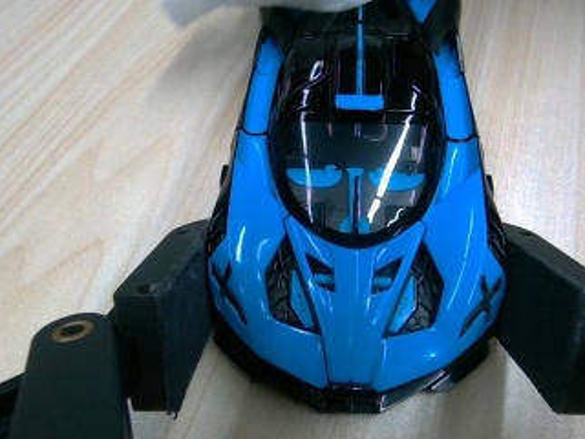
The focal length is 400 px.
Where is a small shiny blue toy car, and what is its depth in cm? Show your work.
Pixel: (353, 251)
Edges: (216, 205), (492, 205)
Span in pixels = 492 - 216 = 276 px
Actual span ≈ 5.9 cm
Depth = focal length * actual span / span in pixels = 400 * 5.9 / 276 = 8.6 cm
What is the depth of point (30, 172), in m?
0.129
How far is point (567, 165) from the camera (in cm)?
12.5
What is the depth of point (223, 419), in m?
0.092
